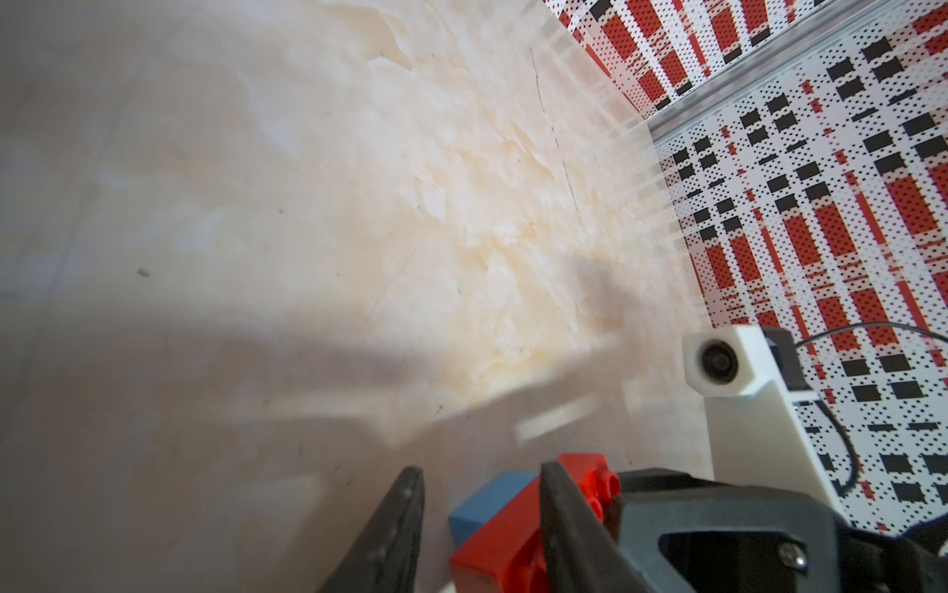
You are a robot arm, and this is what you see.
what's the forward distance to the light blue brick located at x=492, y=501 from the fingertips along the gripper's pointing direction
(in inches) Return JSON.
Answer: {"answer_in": 0.5}
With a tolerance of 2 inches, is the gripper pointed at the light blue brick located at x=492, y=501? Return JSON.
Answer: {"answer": true}
